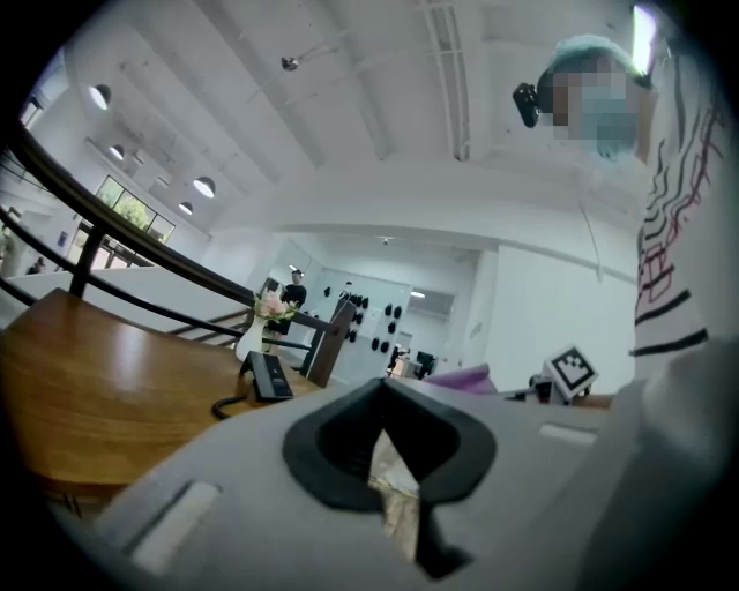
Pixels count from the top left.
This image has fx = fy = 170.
Question: What's the distance between the surface at column 335, row 278 and the surface at column 363, row 366? In meters, please.
Answer: 2.68

Question: Which of the surface at column 335, row 278 and the surface at column 301, row 208 is at the greater distance from the camera?
Answer: surface at column 335, row 278

Question: am i right that the surface at column 524, row 193 is further from camera than the surface at column 380, row 369
Write 1 for yes and 0 for no.
Answer: 0

